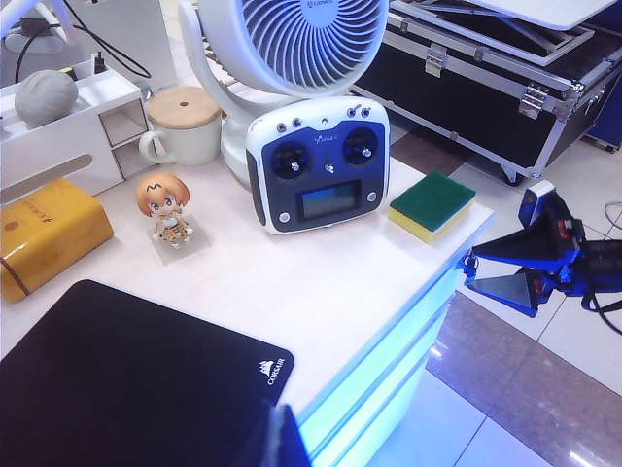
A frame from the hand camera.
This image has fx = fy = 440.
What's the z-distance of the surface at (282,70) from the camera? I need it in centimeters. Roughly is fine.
About 48 centimeters.

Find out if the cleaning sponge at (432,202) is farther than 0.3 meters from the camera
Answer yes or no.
yes

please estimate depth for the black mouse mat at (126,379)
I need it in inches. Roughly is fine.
Roughly 17 inches from the viewpoint.

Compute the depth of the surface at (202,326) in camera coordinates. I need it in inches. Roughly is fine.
I'd estimate 19 inches.

